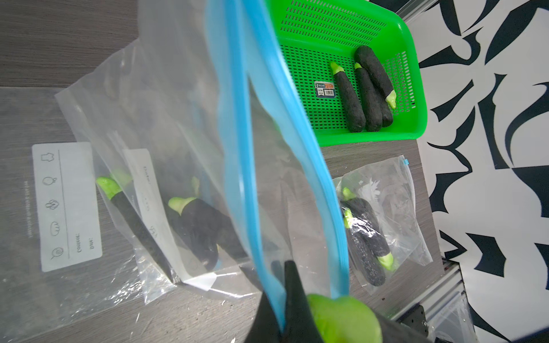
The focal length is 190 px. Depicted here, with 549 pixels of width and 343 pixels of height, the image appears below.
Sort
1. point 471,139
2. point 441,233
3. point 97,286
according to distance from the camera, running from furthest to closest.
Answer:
point 441,233 > point 471,139 > point 97,286

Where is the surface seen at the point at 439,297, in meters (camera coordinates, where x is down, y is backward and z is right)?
(0.335, -0.514, 0.428)

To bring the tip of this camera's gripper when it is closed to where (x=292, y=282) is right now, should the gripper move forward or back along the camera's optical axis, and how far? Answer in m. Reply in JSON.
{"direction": "back", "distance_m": 0.018}

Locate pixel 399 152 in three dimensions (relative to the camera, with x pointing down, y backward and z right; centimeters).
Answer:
(-3.2, -52.5, 32.7)

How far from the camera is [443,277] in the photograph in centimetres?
53.7

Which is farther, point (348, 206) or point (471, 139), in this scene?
point (471, 139)

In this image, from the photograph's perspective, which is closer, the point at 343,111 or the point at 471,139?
the point at 343,111

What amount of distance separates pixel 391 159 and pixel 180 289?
0.502m

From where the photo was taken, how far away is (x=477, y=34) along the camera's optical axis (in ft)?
1.544

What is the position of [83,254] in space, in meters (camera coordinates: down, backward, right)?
(0.102, -0.232, -0.237)

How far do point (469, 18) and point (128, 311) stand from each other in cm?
88.0

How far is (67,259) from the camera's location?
225 mm

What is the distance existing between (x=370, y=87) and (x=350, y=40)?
4.35 inches

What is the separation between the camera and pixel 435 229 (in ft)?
1.797

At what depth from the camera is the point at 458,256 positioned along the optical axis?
0.568m

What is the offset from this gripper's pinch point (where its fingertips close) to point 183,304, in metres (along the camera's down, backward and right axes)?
(0.135, -0.176, -0.136)

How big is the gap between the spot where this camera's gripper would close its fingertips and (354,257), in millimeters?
326

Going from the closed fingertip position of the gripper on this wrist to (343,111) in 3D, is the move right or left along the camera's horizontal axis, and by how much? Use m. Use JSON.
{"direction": "right", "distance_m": 0.145}

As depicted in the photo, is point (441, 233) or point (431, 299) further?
point (441, 233)

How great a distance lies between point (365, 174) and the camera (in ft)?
1.361

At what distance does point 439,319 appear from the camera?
50.1 cm

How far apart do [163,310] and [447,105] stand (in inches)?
30.44

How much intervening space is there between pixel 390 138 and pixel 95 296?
49.6cm

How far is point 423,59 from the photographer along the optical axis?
1.889ft

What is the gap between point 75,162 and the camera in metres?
0.237

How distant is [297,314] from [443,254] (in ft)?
2.531

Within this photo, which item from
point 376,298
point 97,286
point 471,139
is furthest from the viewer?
point 471,139
